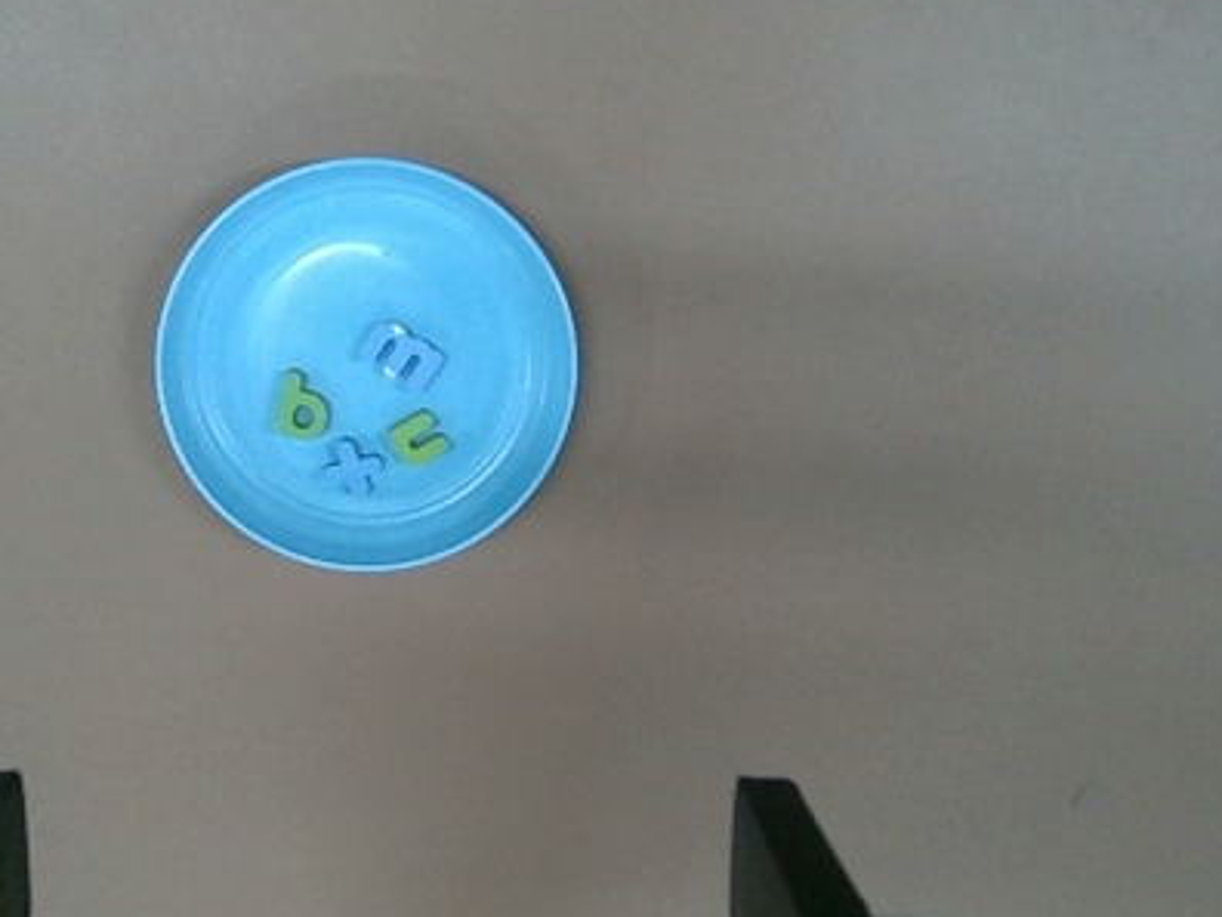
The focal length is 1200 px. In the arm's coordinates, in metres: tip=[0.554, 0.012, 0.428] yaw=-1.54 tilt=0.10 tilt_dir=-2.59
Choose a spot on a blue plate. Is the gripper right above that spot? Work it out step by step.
Blue plate: at (365, 341)
Where the gripper would land: (390, 369)
Offset right in the picture ~ -0.012 m
Offset up in the picture ~ 0.013 m
Picture right, in the arm's axes = (cos(yaw), sin(yaw)) = (cos(-1.54), sin(-1.54)) = (0.031, -1.000)
Picture up, in the arm's axes = (-sin(yaw), cos(yaw)) = (1.000, 0.031)
Move = offset right * picture right + offset up * picture up = -0.012 * (0.031, -1.000) + 0.013 * (1.000, 0.031) = (0.013, 0.012) m
Goal = tip + move = (0.554, 0.012) + (0.013, 0.012) = (0.567, 0.024) m
Distance to move = sqrt(0.013**2 + 0.012**2) = 0.018 m
Lined up (within 0.02 m)? 0.018 < 0.02, so yes
